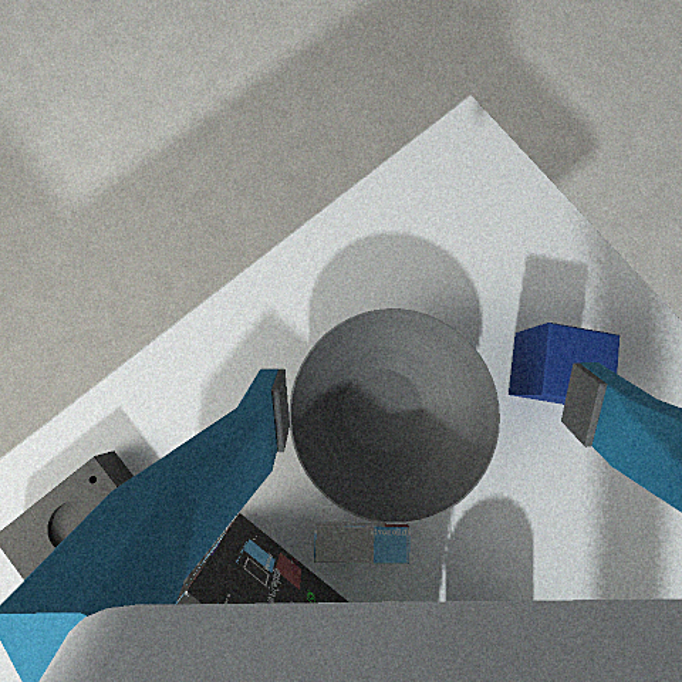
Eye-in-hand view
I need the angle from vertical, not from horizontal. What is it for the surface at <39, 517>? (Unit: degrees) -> 90 deg.
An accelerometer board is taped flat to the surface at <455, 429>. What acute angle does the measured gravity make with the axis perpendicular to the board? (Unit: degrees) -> 52 deg.
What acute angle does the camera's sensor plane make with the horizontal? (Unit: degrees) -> 8 deg.
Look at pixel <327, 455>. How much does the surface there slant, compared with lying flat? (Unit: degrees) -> 53 deg.
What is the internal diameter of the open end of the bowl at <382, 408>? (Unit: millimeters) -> 137 mm.
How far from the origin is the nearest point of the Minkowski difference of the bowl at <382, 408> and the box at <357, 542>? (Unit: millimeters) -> 37 mm.
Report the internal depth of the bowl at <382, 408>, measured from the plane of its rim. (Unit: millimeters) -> 53 mm.
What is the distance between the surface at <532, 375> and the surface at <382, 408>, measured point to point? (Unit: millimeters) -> 112 mm.
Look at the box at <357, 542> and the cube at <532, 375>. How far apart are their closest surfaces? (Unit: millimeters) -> 130 mm.
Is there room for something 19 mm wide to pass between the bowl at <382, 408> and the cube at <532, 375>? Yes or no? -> Yes.
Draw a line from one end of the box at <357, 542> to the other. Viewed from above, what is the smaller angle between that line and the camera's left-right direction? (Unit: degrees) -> 2 deg.
